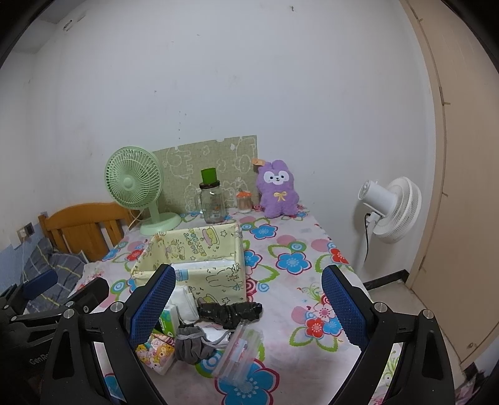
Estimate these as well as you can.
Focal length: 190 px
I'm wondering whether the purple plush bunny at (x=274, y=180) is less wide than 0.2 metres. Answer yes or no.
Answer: Yes.
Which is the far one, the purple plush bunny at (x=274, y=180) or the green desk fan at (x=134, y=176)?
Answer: The purple plush bunny.
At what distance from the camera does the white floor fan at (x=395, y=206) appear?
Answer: About 23.0 inches.
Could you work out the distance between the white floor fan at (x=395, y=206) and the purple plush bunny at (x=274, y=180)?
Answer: About 19.5 inches.
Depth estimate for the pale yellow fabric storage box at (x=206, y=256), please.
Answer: About 16.9 inches.
